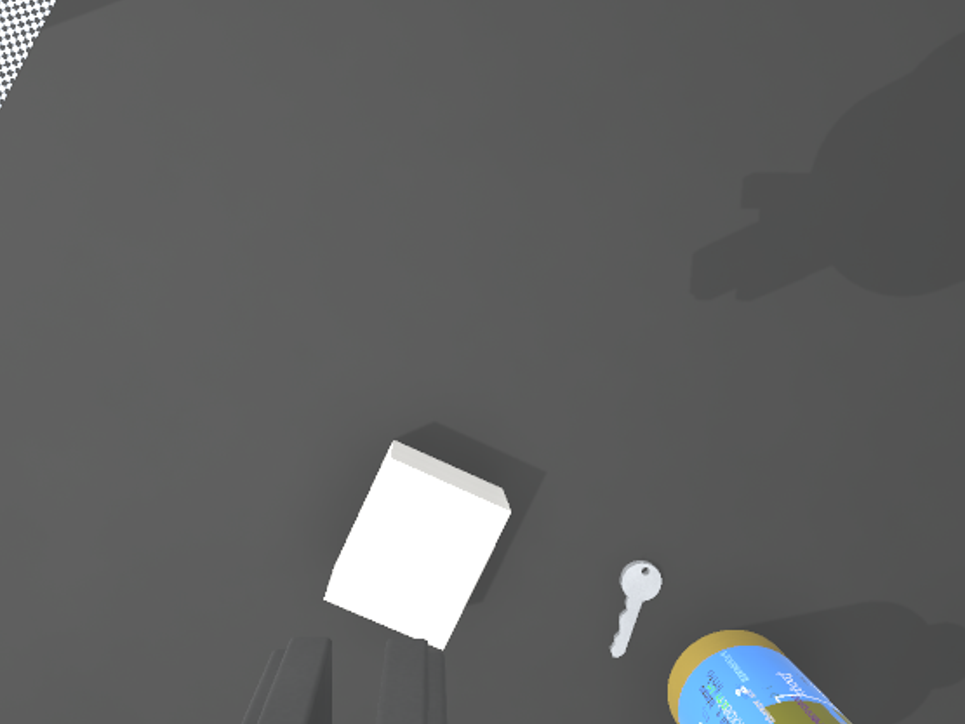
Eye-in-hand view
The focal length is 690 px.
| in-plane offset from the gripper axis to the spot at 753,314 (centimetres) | right by 16; up by 5 |
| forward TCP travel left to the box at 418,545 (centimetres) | 18 |
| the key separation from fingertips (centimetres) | 25 |
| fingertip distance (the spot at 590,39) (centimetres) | 28 |
